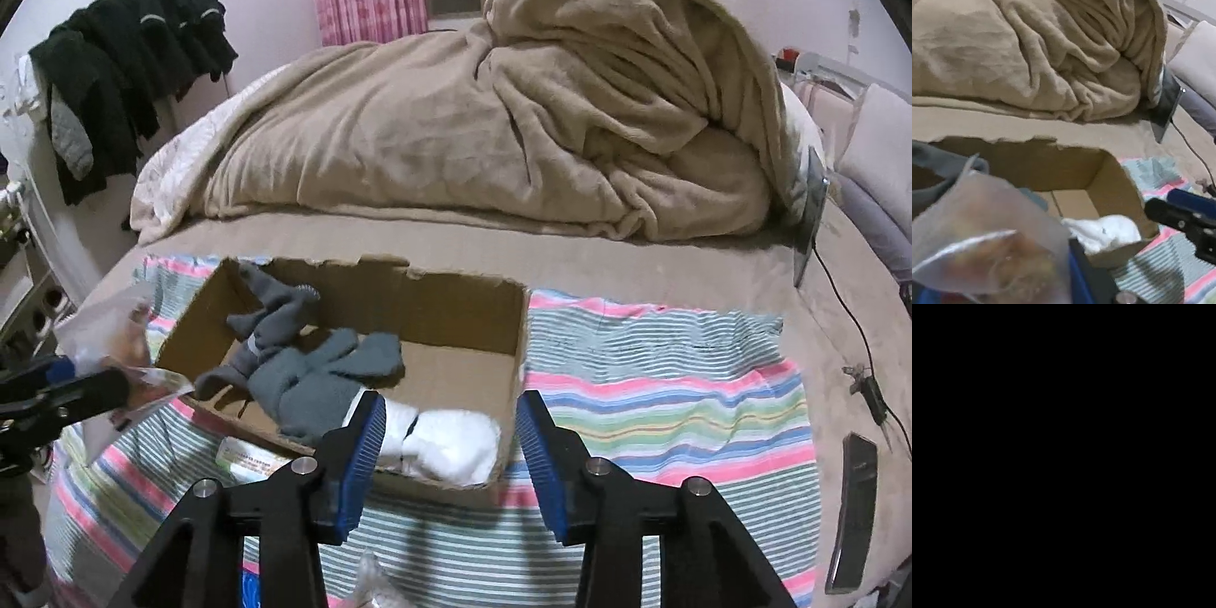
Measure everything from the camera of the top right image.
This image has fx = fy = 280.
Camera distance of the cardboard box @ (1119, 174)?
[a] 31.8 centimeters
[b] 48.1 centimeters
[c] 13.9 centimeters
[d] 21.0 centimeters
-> [a] 31.8 centimeters
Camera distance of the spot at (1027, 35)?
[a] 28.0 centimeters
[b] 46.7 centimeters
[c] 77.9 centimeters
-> [b] 46.7 centimeters
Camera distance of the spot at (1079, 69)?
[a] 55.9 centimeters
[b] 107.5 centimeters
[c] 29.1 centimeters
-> [a] 55.9 centimeters
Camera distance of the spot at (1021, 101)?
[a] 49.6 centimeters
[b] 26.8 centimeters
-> [a] 49.6 centimeters
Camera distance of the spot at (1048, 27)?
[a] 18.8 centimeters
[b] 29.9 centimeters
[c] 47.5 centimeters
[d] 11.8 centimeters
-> [c] 47.5 centimeters
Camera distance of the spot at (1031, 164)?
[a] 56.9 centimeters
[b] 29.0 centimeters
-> [b] 29.0 centimeters
